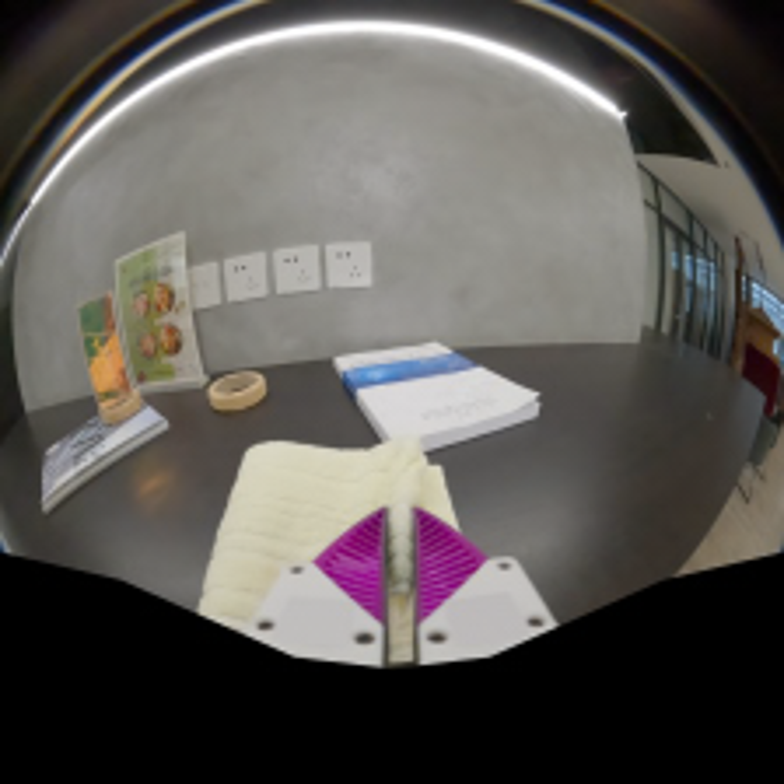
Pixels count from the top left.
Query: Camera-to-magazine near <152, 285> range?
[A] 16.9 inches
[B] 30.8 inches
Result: A
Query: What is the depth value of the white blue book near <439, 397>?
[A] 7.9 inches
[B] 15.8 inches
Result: B
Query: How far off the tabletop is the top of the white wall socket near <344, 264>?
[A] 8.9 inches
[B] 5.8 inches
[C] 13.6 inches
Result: A
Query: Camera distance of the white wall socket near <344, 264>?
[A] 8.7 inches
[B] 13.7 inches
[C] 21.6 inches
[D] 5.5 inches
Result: C
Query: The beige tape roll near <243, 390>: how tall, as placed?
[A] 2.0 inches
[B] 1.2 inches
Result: B
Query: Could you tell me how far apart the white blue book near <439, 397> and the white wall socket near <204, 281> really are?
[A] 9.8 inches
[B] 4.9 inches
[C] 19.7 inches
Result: C
